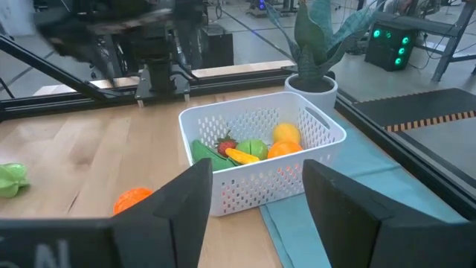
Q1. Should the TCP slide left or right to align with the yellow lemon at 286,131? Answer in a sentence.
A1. Relative to the end effector, the yellow lemon at 286,131 falls on the right.

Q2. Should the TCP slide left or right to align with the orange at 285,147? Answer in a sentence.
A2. Relative to the end effector, the orange at 285,147 falls on the right.

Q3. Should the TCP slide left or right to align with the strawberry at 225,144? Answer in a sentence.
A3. Relative to the end effector, the strawberry at 225,144 falls on the left.

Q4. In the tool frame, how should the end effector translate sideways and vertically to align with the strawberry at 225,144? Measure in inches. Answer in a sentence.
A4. The in-plane displacement from the gripper axis to the strawberry at 225,144 amounts to 1 in to the left and 4 in down.

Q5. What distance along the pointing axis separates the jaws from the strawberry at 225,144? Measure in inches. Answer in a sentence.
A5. The gripper's remaining advance to be level with the strawberry at 225,144 is 10 in.

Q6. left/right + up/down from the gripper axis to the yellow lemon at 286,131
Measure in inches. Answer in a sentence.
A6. To center the yellow lemon at 286,131 on the tool axis, the gripper moves 3 in to the right and 3 in down.

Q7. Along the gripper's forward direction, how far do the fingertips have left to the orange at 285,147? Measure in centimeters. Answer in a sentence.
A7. Depth-wise, along the approach, the orange at 285,147 lies in front of the fingers by 21 cm.

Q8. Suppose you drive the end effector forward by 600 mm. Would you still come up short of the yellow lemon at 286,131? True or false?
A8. false

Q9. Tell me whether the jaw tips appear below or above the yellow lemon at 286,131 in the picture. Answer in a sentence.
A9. In the picture, the jaw tips are below the yellow lemon at 286,131.

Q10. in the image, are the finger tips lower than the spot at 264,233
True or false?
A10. False.

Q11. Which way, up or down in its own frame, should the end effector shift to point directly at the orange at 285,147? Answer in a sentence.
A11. For pointing at the orange at 285,147, the required vertical shift in gripper coordinates is down.

